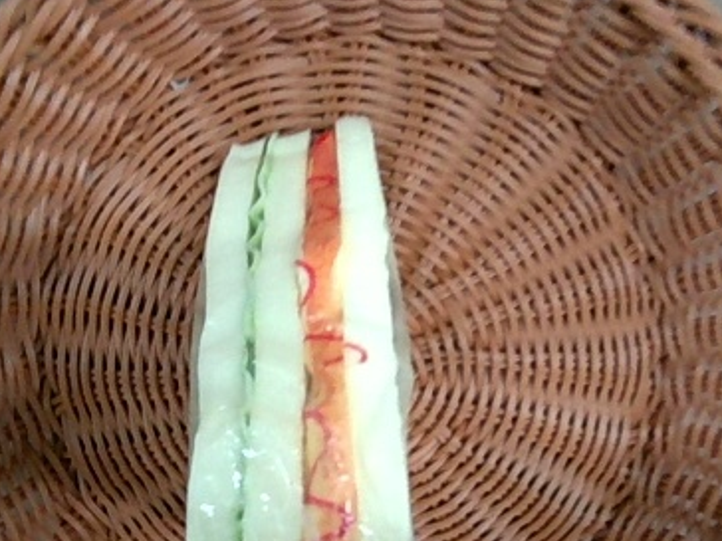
Question: Taking depth into account, what's the distance between the spot at pixel x=163, y=498 and the spot at pixel x=308, y=70 (cm)? Digits only.
Answer: 15.7

Question: What's the z-distance of the sandwich from the camera (cm)? Digits only.
Answer: 18.1

Question: Which one is deeper in the image, the spot at pixel x=356, y=353 or the spot at pixel x=596, y=173?
Answer: spot at pixel x=596, y=173

